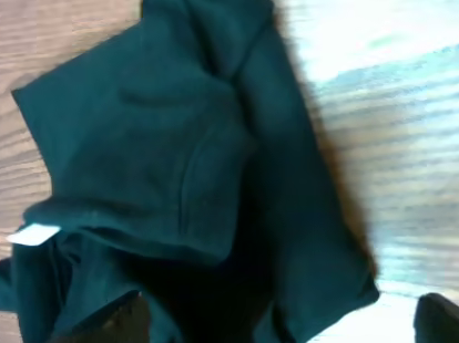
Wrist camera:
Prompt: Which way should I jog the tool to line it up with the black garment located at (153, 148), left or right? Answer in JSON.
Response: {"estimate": "left"}

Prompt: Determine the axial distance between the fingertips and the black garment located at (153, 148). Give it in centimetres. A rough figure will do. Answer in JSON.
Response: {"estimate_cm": 10}

